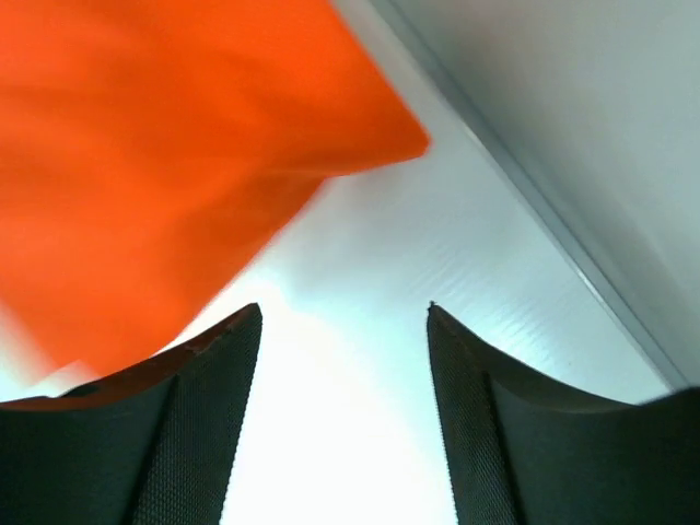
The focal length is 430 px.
further back: the point at (244, 324) or the point at (662, 92): the point at (662, 92)
the point at (428, 187) z-depth: 23.1 centimeters
the point at (377, 208) camera distance: 23.1 centimeters
3D dist the point at (428, 187) to the point at (418, 151): 2.0 centimeters
viewer distance to the point at (418, 151): 22.7 centimeters
distance between the point at (662, 92) and the point at (434, 284): 14.5 centimeters
